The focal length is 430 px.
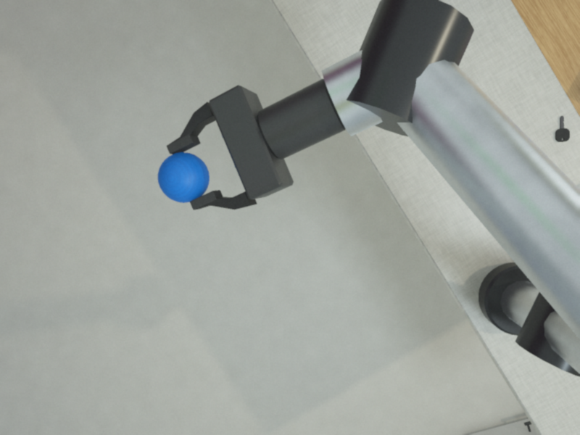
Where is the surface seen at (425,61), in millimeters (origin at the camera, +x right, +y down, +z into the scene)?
(116, -133, 367)

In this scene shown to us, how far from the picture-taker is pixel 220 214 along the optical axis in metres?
1.585

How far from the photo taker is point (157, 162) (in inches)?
62.24

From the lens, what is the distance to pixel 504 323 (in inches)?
28.66

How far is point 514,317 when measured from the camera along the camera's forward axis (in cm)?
68.3

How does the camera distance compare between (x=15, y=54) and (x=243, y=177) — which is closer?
(x=243, y=177)

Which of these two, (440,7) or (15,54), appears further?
(15,54)

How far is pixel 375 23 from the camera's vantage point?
39.2 cm

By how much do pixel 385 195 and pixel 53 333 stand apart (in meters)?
1.373

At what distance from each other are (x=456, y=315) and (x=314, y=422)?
26.40 inches

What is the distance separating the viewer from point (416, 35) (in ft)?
1.197

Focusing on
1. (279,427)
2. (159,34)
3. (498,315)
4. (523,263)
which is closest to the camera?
(523,263)

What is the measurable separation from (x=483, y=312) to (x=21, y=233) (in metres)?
1.626

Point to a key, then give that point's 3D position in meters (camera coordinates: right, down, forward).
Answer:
(562,132), at (0.461, -0.144, 0.726)

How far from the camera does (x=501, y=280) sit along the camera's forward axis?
722 millimetres

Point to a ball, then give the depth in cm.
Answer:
(183, 177), 45.6 cm

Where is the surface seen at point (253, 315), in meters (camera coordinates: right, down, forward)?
(-0.138, 0.367, 1.612)

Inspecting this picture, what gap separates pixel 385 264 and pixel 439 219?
83.7 centimetres

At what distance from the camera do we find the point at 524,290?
0.679m
